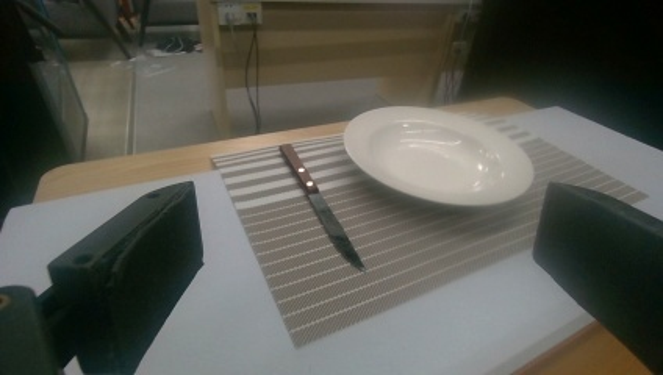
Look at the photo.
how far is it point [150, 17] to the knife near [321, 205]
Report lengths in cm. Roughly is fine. 358 cm
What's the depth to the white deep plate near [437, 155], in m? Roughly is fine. 0.43 m
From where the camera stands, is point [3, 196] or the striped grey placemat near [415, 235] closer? the striped grey placemat near [415, 235]
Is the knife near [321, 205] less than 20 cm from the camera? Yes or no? no
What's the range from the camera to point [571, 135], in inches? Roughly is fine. 21 in
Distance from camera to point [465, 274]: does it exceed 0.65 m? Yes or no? no
